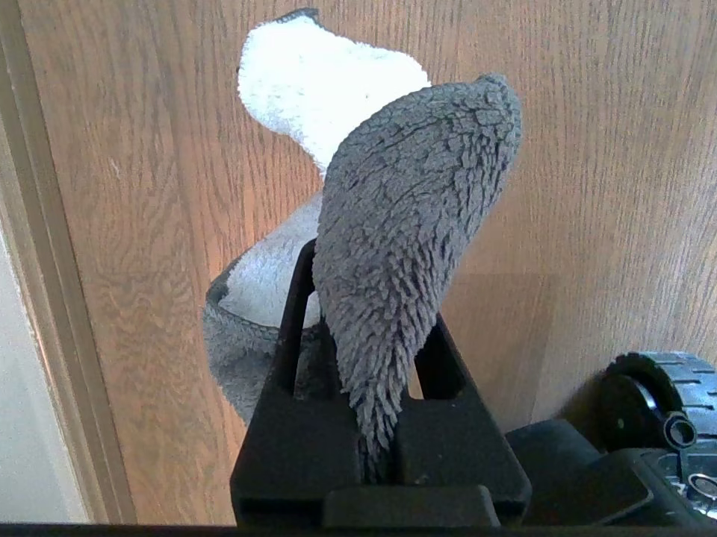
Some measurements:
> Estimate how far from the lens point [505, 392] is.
568 millimetres
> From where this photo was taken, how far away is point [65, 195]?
438 millimetres
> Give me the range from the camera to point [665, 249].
510 millimetres
